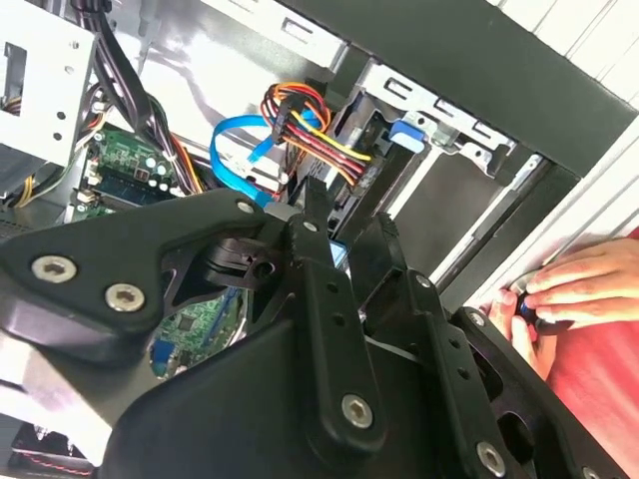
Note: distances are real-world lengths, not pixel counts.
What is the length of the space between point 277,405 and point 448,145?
6.49 inches

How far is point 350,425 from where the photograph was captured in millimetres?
62

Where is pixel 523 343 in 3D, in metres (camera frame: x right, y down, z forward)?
(0.232, 0.121, 0.443)

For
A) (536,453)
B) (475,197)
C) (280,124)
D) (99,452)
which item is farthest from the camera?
(475,197)

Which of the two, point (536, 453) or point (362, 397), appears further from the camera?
point (536, 453)

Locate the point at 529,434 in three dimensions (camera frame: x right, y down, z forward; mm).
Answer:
(51, 47, 94)

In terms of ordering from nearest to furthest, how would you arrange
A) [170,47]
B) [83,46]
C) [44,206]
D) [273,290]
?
1. [273,290]
2. [83,46]
3. [170,47]
4. [44,206]

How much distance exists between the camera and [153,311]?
0.228 ft

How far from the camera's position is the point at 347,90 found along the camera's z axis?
0.16 meters

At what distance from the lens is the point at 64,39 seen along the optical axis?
0.15 meters

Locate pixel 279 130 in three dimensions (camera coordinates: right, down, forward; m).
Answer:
(-0.019, -0.052, 0.194)

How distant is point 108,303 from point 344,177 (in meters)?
0.15

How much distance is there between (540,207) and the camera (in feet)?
0.66

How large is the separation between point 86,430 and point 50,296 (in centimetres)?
2.3

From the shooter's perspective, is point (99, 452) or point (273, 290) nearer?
point (99, 452)

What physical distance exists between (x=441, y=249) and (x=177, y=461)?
0.686ft

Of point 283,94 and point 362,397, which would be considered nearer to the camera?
point 362,397

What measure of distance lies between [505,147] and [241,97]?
0.22 m

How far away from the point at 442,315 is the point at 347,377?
0.05 meters

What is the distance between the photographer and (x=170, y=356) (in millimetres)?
456

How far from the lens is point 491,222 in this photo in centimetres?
20.9

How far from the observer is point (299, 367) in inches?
2.97

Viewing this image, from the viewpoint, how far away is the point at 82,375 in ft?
0.21
